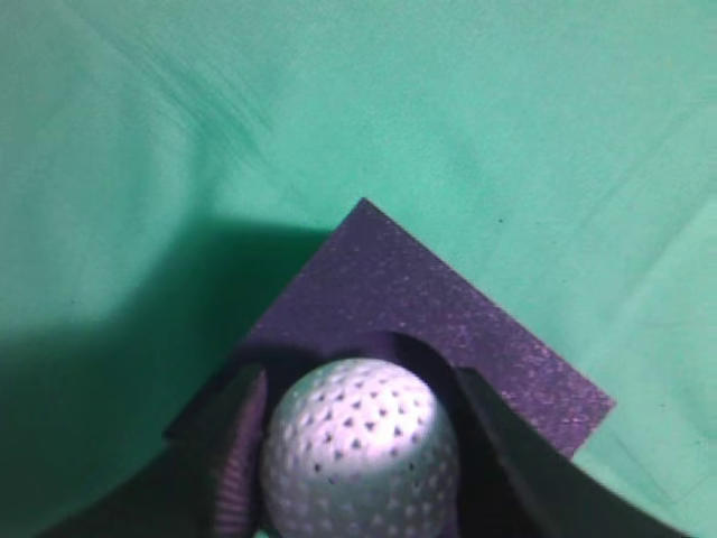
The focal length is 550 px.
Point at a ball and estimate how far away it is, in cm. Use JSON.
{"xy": [361, 451], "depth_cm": 9.3}
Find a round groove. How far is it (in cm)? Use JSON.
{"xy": [409, 348], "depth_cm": 14.0}
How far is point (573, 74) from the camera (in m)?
0.225
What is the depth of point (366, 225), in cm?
14.8
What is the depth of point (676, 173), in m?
0.216
